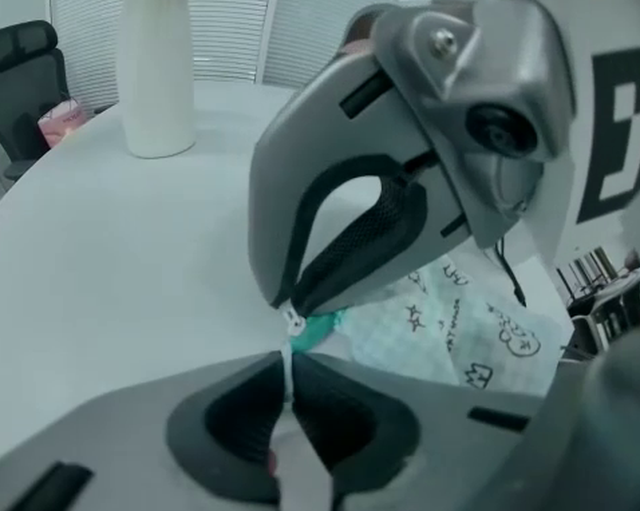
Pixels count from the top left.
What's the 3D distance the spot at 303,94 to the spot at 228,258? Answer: 11.4 centimetres
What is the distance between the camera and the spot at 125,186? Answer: 14.1 centimetres
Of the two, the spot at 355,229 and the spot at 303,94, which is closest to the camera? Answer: The spot at 303,94
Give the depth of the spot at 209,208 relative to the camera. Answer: 15.9 centimetres
